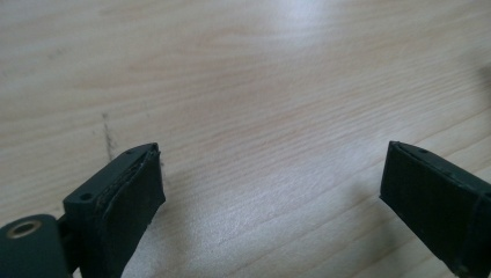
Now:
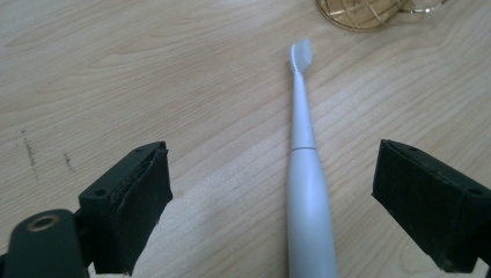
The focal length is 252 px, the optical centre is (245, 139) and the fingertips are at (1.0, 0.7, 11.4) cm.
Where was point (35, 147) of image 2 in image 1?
[117, 139]
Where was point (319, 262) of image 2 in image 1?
out of view
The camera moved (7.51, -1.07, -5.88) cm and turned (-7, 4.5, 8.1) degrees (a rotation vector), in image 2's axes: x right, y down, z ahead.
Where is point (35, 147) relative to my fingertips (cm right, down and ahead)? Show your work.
In image 1: (117, 139)
Lens distortion: small
Corrected for the turn = (117, 139) rotated by (7, -4.5, -8.1) degrees = (90, 128)
Disparity in x = 90 - 35 = 55 px
Pixels from centre = 90 - 245 = -155 px
Depth = (focal length * move right - pixels from centre * move ahead) / disparity = (252 * 7.51 - (-155) * (-5.88)) / 55 = (1892.52 - 911.4) / 55 = 981.12 / 55 = 17.8 cm
Right of the camera ~ -15.0 cm
Down from the camera ~ 0.6 cm
Offset = (right, down, depth) - fingertips = (-15.0, 0.6, 17.8) - (1.0, 0.7, 11.4) = (-16.0, -0.1, 6.4) cm
If I closed now, would that point be between the fingertips? no
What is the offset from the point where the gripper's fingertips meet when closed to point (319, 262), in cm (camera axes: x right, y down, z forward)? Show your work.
In image 1: out of view, so can't triangulate
Estimated depth ~ 13.1 cm
Right of the camera = (x - centre x) * depth / focal length = (319 - 245) * 13.1 / 252 = 3.8 cm
Down from the camera = (y - centre y) * depth / focal length = (262 - 139) * 13.1 / 252 = 6.4 cm
Offset = (right, down, depth) - fingertips = (3.8, 6.4, 13.1) - (1.0, 0.7, 11.4) = (2.8, 5.7, 1.7) cm
If I closed now, would that point be between the fingertips? no
